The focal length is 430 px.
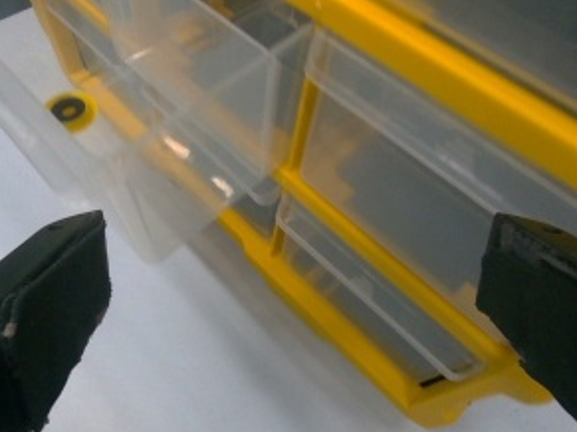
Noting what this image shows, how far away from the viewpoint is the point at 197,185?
0.524ft

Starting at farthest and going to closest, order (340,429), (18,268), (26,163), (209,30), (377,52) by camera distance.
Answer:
(26,163) → (340,429) → (209,30) → (377,52) → (18,268)

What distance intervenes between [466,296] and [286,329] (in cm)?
14.5

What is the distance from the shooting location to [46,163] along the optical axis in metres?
0.113

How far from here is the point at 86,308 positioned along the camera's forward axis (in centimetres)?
7.4

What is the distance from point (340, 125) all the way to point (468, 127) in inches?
2.17

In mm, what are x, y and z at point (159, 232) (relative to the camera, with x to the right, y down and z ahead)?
(-49, 6, 161)

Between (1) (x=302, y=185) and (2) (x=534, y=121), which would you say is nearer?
(2) (x=534, y=121)

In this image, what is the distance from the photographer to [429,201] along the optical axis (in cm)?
16.0

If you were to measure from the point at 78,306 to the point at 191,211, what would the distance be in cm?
10.1

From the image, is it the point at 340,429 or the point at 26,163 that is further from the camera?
the point at 26,163

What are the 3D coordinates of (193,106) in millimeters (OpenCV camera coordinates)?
(-27, -31, 120)

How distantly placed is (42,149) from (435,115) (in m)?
0.112

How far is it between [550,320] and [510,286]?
0.010 m

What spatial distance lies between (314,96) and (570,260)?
113 millimetres

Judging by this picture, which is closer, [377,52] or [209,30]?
[377,52]

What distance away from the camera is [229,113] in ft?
0.462

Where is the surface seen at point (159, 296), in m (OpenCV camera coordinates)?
(-0.090, 0.056, 0.291)

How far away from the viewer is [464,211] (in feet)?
0.497

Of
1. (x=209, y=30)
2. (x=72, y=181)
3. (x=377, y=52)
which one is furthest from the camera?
(x=209, y=30)

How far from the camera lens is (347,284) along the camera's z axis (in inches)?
8.32

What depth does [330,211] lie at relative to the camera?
202 mm

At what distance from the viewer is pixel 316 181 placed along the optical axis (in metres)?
0.202
